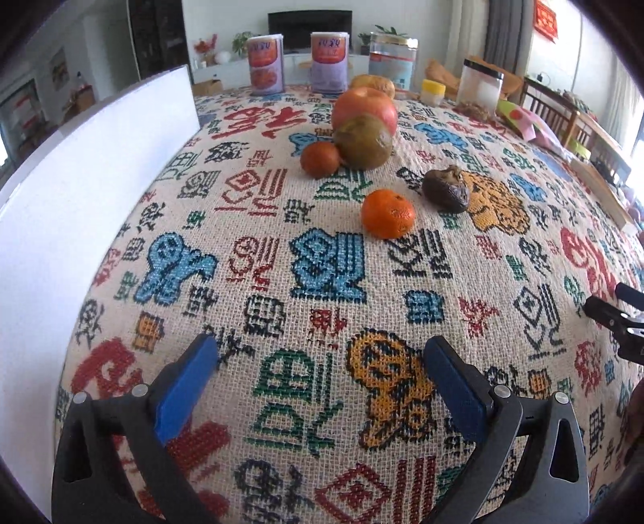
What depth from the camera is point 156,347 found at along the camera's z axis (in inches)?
4.33

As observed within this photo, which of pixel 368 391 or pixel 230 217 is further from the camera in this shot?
pixel 230 217

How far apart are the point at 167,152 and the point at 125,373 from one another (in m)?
0.232

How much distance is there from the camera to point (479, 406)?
57 millimetres

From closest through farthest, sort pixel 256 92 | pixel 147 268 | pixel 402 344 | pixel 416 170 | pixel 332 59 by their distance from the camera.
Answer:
pixel 402 344
pixel 147 268
pixel 416 170
pixel 332 59
pixel 256 92

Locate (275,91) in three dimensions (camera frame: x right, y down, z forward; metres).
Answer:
(-0.080, -0.318, 0.366)

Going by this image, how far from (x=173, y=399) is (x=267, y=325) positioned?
0.207 feet

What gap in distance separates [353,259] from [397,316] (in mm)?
42

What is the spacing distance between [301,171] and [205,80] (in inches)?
121.55

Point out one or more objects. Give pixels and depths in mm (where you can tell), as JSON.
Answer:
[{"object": "yellowish wrinkled fruit", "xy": [372, 85]}, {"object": "white board", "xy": [91, 193]}, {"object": "dark shrivelled fruit", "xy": [447, 189], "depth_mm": 157}, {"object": "green-brown round fruit", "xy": [364, 140], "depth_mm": 172}, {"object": "small dark-red fruit", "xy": [322, 158], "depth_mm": 179}, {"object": "red apple", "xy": [364, 110]}]

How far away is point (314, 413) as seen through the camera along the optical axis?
0.095 metres

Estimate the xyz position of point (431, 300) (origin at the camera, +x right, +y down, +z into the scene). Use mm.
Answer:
(62, 18, 128)

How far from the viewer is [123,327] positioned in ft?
0.378

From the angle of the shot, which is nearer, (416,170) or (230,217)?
(230,217)

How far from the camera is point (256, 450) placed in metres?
0.084

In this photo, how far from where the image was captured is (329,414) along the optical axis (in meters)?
0.095

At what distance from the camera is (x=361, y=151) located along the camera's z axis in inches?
6.99

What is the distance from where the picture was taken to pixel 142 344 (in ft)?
0.361
